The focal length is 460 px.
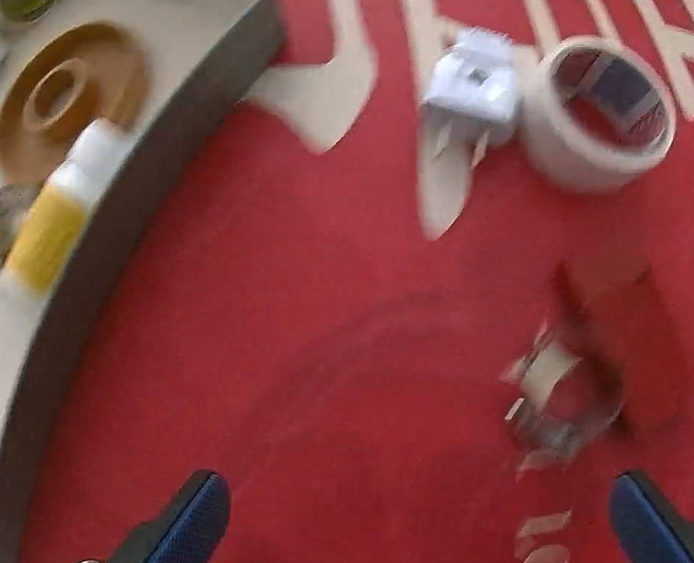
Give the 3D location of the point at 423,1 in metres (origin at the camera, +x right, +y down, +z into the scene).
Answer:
(0.027, -0.123, 0.167)

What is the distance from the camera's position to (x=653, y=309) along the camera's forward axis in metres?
0.131

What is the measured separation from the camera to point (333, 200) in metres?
0.156

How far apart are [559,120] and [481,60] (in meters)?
0.039

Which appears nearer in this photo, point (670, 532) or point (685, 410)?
point (670, 532)

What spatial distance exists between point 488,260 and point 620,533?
0.316ft

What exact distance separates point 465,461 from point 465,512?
1.9cm

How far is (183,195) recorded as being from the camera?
0.162m

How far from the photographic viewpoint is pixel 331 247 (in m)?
0.154

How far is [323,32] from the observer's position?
168mm

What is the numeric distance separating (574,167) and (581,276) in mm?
37

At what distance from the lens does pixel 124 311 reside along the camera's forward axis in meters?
0.158

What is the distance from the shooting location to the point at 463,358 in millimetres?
144

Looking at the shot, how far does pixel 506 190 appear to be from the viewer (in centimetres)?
15.2

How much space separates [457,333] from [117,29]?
19.3cm

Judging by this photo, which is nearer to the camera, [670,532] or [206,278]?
[670,532]

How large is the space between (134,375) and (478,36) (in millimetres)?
177

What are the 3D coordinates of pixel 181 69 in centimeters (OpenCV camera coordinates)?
(-7.2, -9.0, 16.8)

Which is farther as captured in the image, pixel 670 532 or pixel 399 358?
pixel 399 358

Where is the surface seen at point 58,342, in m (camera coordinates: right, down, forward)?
(-0.104, 0.017, 0.138)

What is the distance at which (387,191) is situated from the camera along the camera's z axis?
15.5 cm
